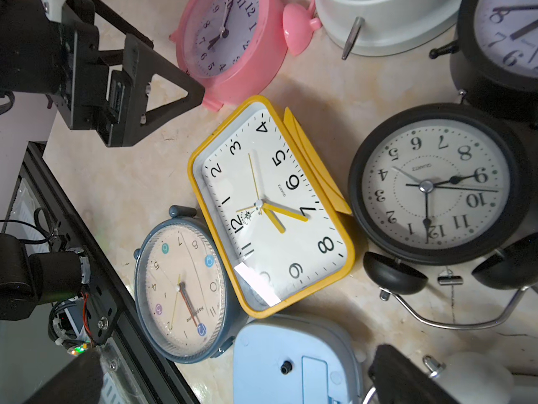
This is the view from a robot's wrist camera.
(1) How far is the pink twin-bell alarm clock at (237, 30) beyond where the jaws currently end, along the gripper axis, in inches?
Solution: Something like 10 in.
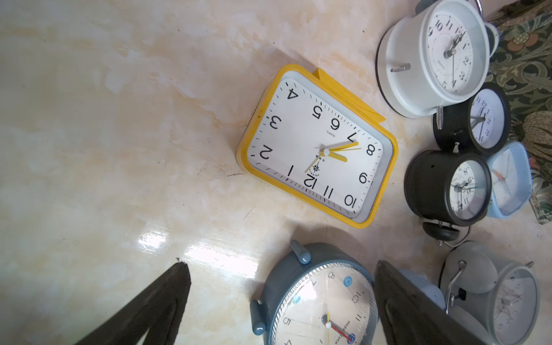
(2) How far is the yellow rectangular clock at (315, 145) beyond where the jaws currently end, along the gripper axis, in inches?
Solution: Something like 5 in.
